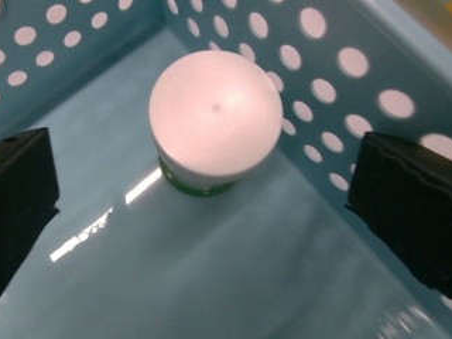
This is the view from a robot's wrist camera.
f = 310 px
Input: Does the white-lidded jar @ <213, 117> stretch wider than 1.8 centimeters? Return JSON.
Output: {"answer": true}
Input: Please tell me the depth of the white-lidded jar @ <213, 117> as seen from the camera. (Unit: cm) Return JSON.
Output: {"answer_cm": 9.0}
